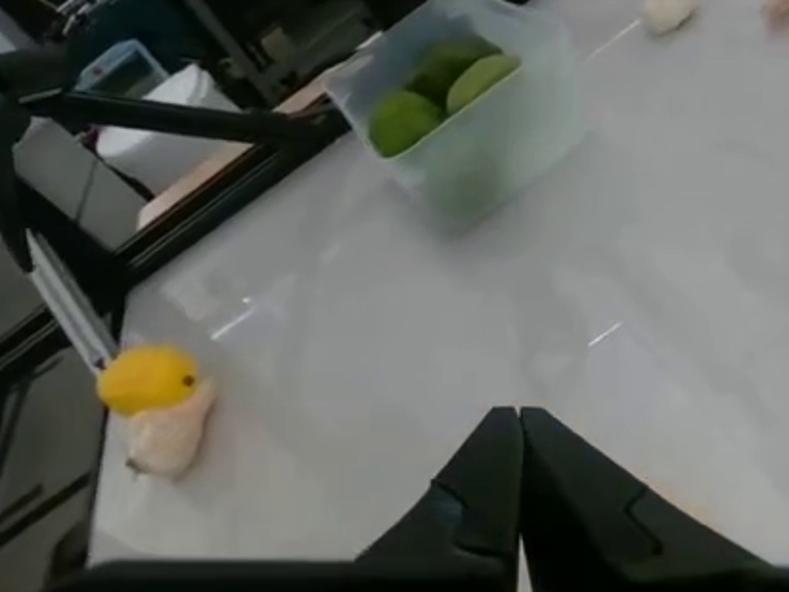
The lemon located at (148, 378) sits 37 centimeters from the camera.
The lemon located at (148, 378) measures 6 centimeters across.
